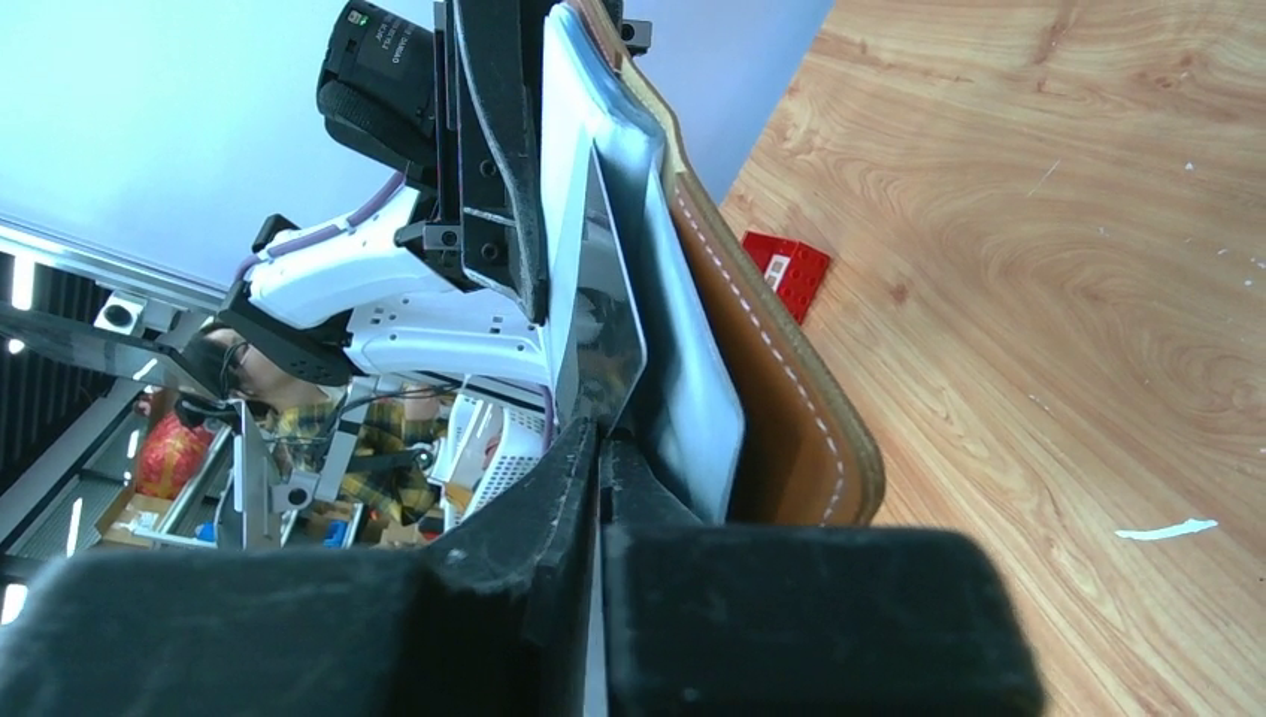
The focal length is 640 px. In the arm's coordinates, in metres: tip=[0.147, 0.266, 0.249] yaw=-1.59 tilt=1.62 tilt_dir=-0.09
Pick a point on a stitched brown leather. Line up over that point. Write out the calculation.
Stitched brown leather: at (811, 463)
Spot straight below the gripper: (1186, 631)
Offset right in the image ≈ 0.050 m, after correcting for the viewing angle (in raw pixels, the point is left of the landing spot)
Offset up in the image ≈ -0.036 m, after correcting for the viewing angle (in raw pixels, the point is above the landing spot)
Image right, in the arm's axes = (cos(yaw), sin(yaw)) = (cos(-1.59), sin(-1.59)) = (-0.019, -1.000)
Image up, in the arm's axes = (-sin(yaw), cos(yaw)) = (1.000, -0.019)
Move = offset right × image right + offset up × image up = 0.050 × (-0.019, -1.000) + (-0.036) × (1.000, -0.019) = (-0.037, -0.049) m
Target = tip + move = (0.147, 0.266) + (-0.037, -0.049) = (0.110, 0.217) m
Distance to move = √((-0.037)² + (-0.049)²) = 0.061 m
Lined up before moving (within 0.02 m)? 0.061 ≥ 0.02, so no
